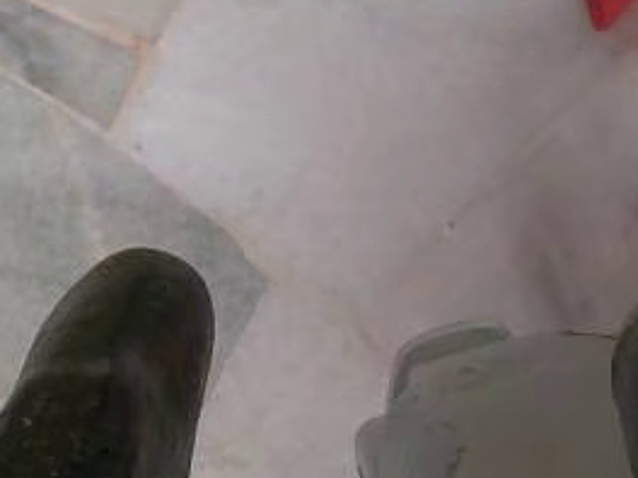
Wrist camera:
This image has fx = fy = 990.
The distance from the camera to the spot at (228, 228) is 55.5 cm.
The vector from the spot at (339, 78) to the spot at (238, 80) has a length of 5.9 cm.
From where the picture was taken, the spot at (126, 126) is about 57.5 cm away.
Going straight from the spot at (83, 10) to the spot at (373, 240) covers 22.4 cm.
